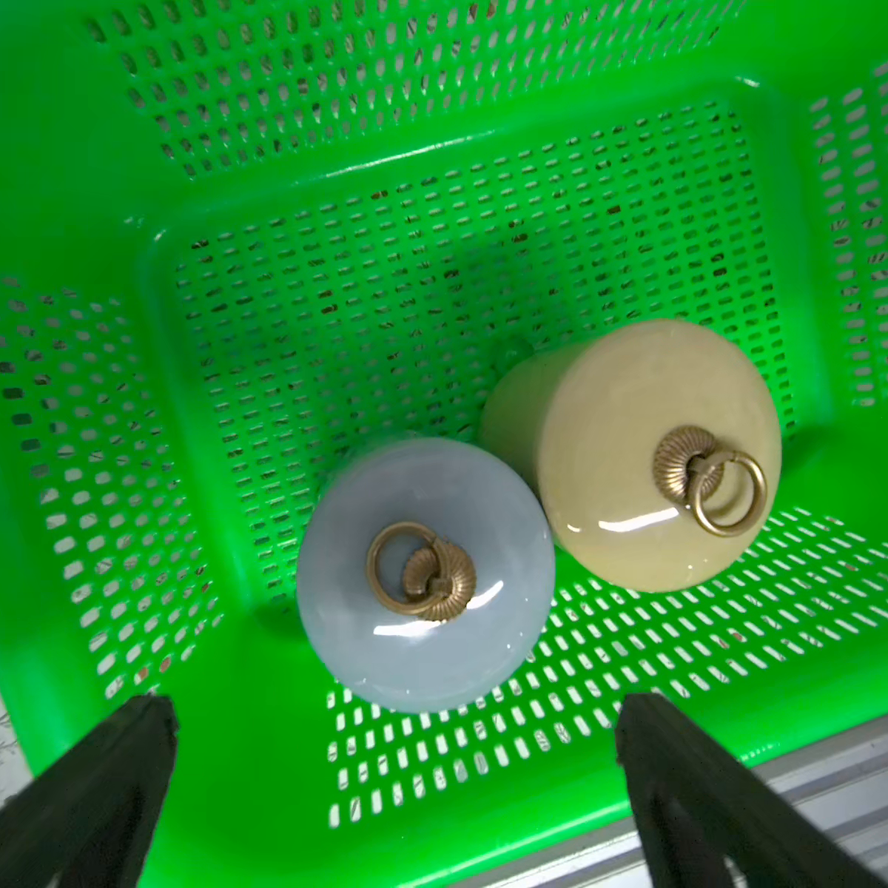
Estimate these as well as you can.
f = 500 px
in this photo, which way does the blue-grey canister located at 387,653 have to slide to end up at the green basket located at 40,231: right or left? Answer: Left.
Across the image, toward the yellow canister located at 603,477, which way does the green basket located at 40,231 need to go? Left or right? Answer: Right.
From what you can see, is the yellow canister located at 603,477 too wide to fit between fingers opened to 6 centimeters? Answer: Yes.
